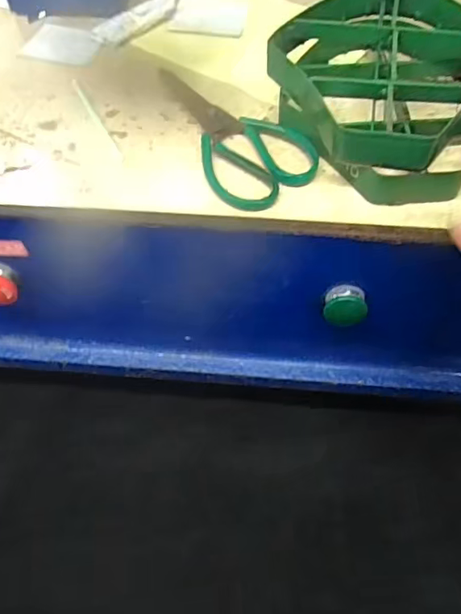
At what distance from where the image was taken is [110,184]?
46.5cm

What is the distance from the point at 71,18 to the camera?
630 mm

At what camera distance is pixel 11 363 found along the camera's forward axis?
569mm

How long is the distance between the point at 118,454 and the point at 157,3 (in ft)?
1.78

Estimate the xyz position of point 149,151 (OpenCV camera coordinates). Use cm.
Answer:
(-7.6, -14.4, 48.6)

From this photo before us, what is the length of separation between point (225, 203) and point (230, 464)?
1.056 ft

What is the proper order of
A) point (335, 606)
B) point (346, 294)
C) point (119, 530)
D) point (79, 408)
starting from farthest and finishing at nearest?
point (79, 408) → point (119, 530) → point (335, 606) → point (346, 294)

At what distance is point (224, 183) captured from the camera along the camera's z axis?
461 mm

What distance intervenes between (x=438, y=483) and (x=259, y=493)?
213 millimetres

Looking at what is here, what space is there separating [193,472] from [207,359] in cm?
15.0

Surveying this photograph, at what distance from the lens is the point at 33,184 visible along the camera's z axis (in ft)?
1.52

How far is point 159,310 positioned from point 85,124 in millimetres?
196

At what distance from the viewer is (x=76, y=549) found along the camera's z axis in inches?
21.92

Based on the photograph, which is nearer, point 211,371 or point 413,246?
point 413,246

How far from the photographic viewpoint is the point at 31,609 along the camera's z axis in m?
0.53

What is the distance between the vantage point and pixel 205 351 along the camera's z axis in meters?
0.56

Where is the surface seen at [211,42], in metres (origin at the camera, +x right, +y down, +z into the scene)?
(-0.021, -0.298, 0.599)

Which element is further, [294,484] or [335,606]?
[294,484]

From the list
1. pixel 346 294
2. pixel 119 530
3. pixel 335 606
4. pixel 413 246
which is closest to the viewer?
pixel 413 246

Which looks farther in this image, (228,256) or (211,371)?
(211,371)

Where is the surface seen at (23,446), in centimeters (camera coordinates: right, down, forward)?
(-25.8, 17.5, 62.0)

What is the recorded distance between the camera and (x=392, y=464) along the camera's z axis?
0.59 metres

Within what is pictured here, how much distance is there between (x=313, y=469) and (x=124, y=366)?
0.828ft
